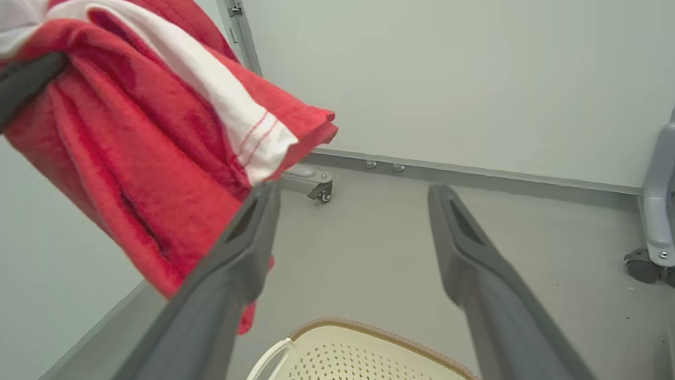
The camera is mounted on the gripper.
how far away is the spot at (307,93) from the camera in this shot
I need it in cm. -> Approximately 101.3 centimetres.
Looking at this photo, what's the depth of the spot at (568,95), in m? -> Approximately 0.728 metres.
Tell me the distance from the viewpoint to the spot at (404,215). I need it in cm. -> Approximately 94.1 centimetres.
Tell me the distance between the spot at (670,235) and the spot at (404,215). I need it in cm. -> Approximately 52.0 centimetres.
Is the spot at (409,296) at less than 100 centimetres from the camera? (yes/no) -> Yes.
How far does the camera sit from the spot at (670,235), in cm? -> Approximately 67.4 centimetres.
